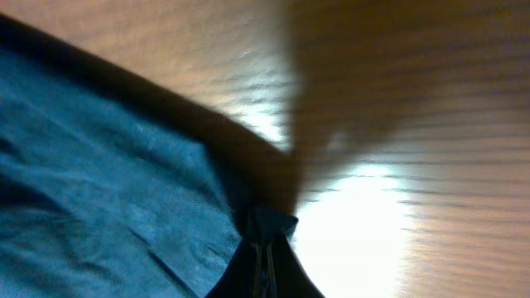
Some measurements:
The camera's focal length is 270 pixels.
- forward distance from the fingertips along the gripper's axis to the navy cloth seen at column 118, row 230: 31 mm
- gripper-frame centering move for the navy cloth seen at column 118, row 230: Left: 71 mm and down: 21 mm
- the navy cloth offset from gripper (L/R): Left: 71 mm
